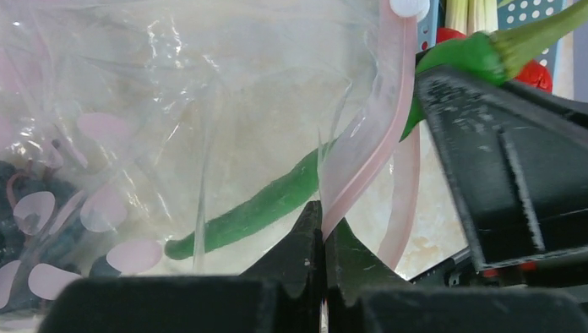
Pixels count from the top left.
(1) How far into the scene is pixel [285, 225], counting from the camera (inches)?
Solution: It's about 14.4 in away.
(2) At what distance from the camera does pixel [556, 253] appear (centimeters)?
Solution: Around 12.4 cm.
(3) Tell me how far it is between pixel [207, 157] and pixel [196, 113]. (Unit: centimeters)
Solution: Straight line: 4.0 cm.
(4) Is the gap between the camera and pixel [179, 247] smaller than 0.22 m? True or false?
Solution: False.
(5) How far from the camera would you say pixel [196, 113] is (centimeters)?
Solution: Around 32.4 cm.
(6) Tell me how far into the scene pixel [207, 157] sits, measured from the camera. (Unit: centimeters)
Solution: Its depth is about 33.3 cm.
